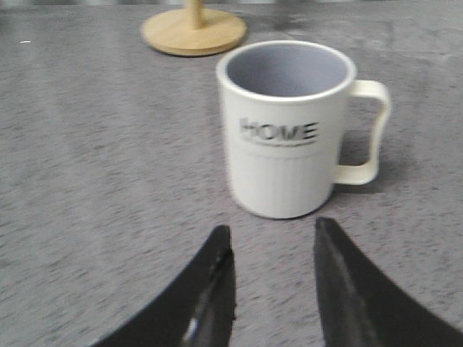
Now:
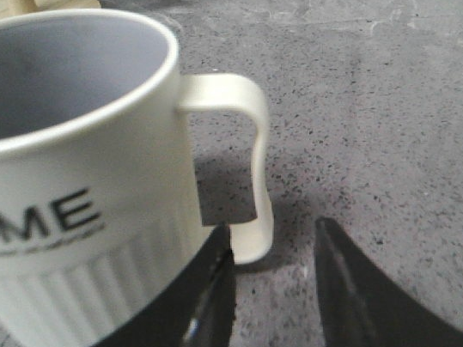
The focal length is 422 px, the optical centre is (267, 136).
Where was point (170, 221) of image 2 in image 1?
[334, 148]
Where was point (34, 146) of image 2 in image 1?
[309, 100]
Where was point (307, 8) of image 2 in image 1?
[394, 39]
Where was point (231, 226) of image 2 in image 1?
[350, 166]
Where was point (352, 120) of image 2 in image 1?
[423, 121]
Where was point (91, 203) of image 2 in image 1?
[316, 129]
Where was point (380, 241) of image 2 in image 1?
[436, 188]
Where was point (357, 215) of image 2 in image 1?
[423, 174]
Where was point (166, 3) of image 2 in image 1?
[286, 26]
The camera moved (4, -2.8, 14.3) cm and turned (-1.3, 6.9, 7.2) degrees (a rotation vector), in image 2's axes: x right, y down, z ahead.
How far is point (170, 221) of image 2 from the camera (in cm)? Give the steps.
In image 1: (334, 148)
Lens distortion: small
With the camera's turn undone = (334, 148) rotated by (1.3, -6.9, -7.2) degrees = (283, 133)
Shift in x = 283 − 170 = 113 px
Pixels from centre = 283 − 267 = 16 px
Depth = (focal length × move right − pixels from centre × move ahead) ÷ shift = (422 × 4 − 16 × 14.3) ÷ 113 = (1688 − 228.8) ÷ 113 = 1459.2 ÷ 113 = 12.9 cm
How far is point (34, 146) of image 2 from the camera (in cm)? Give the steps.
In image 1: (309, 100)
Lens distortion: small
With the camera's turn undone = (309, 100) rotated by (1.3, -6.9, -7.2) degrees = (253, 89)
Shift in x = 253 − 34 = 219 px
Pixels from centre = 253 − 267 = -14 px
Depth = (focal length × move right − pixels from centre × move ahead) ÷ shift = (422 × 4 − (-14) × 14.3) ÷ 219 = (1688 − (-200.2)) ÷ 219 = 1888.2 ÷ 219 = 8.6 cm
